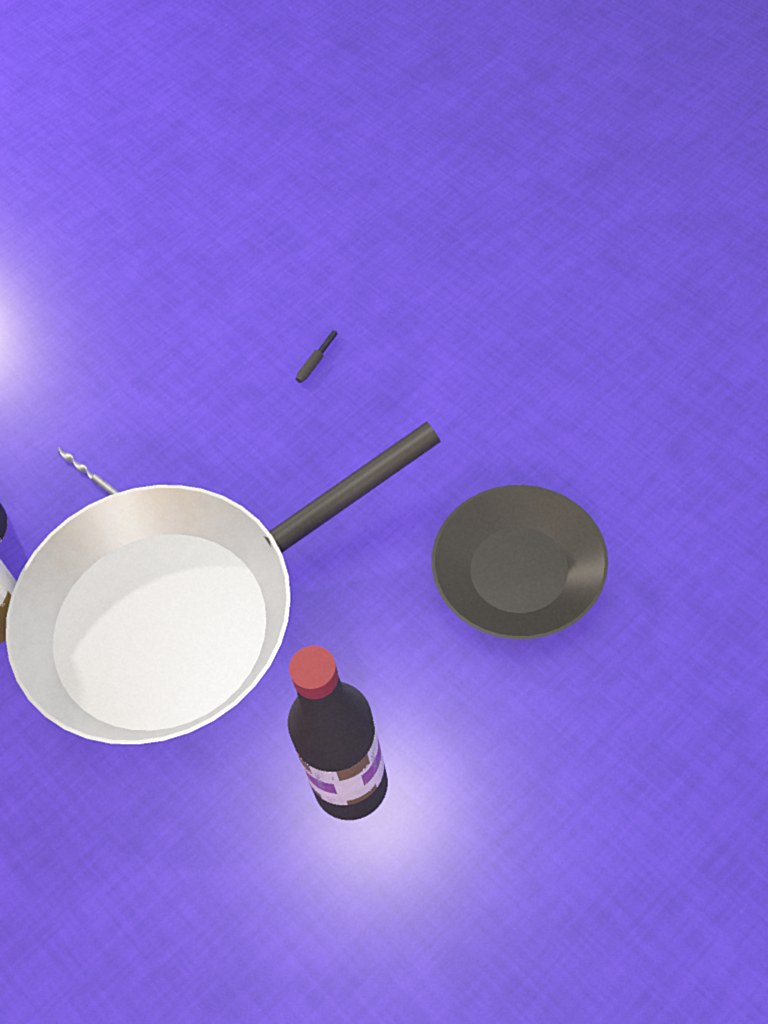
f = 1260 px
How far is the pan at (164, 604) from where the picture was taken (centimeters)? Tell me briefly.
Around 109.6 cm.
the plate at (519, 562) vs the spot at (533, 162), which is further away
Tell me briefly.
Looks like the spot at (533, 162).
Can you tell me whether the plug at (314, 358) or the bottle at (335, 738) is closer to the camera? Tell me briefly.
The bottle, it seems.
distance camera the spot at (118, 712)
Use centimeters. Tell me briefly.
Approximately 104.8 cm.
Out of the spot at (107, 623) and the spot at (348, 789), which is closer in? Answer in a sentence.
The spot at (348, 789) is closest.
